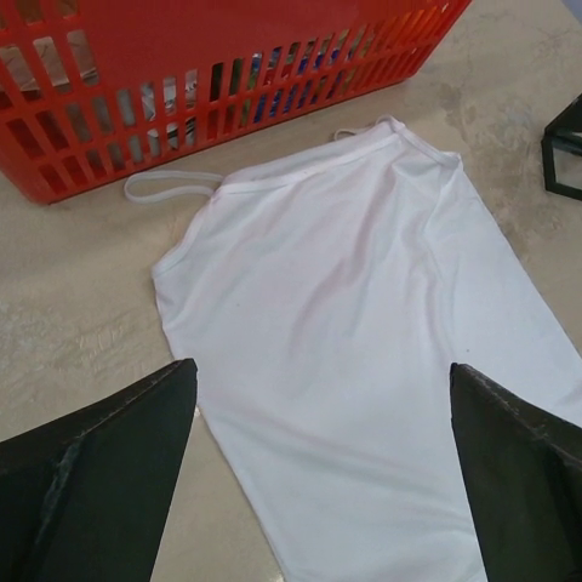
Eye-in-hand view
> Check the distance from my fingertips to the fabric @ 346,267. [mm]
255 mm.
